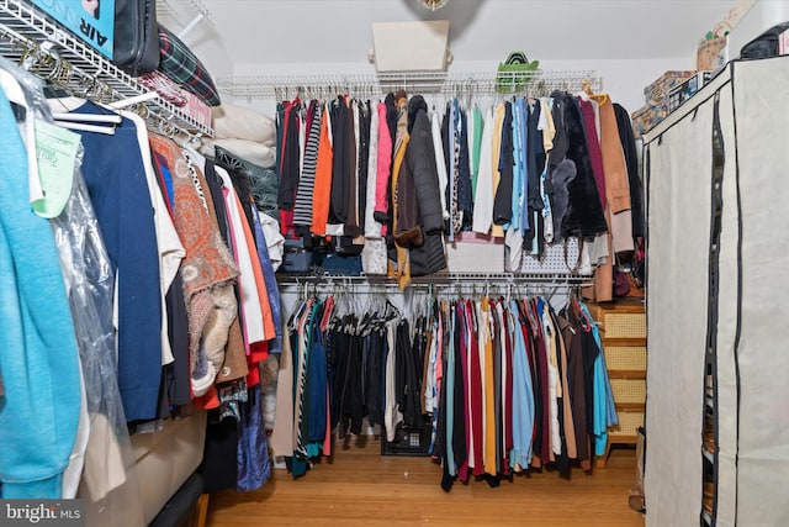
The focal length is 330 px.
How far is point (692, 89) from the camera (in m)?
1.57
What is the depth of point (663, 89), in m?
1.88
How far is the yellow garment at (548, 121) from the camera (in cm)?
164.4
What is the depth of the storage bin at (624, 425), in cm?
180.5
